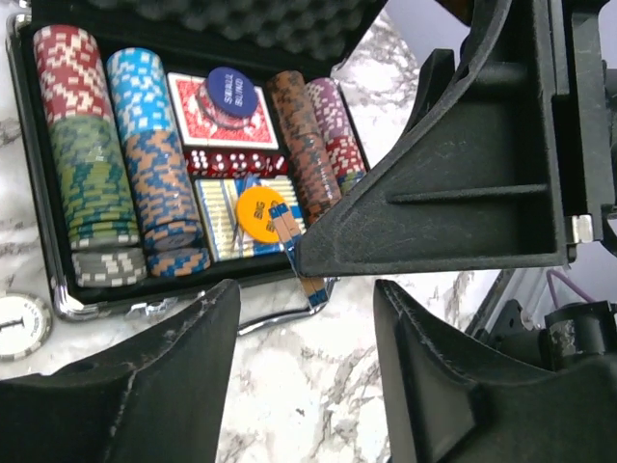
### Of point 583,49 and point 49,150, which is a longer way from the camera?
Point 49,150.

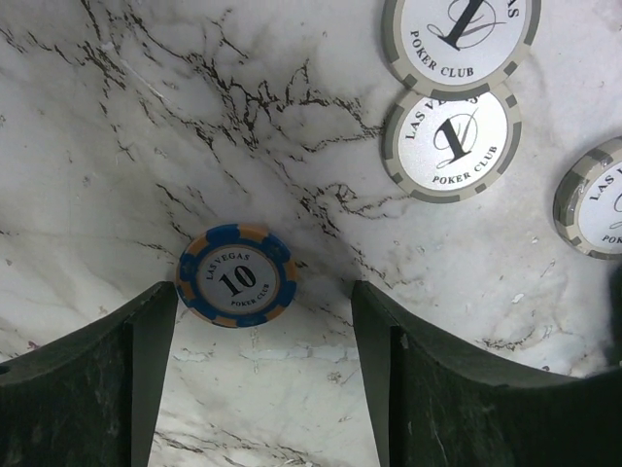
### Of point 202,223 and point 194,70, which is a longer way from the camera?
Point 202,223.

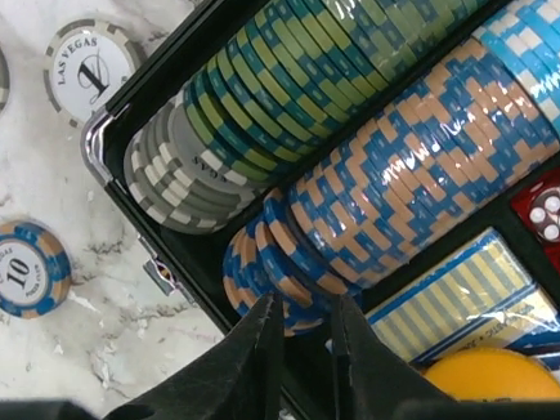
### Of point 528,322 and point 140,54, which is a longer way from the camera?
Point 140,54.

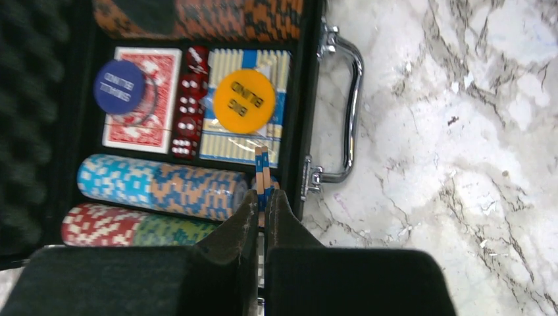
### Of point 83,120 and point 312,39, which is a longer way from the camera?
Point 83,120.

